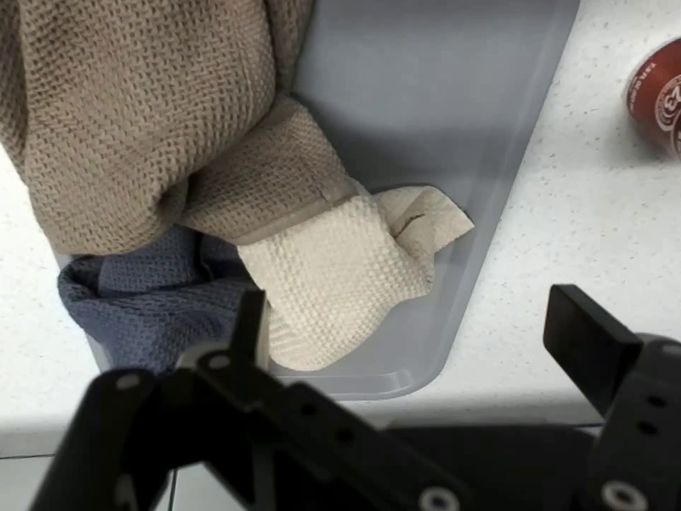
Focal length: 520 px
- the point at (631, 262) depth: 0.409 meters
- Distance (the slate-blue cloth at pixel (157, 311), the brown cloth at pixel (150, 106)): 0.119 meters
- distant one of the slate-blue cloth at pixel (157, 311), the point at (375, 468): the slate-blue cloth at pixel (157, 311)
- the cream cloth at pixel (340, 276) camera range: 0.297 meters
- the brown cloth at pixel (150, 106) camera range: 0.246 meters
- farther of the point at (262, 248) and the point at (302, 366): the point at (302, 366)
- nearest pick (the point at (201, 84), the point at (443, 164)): the point at (201, 84)
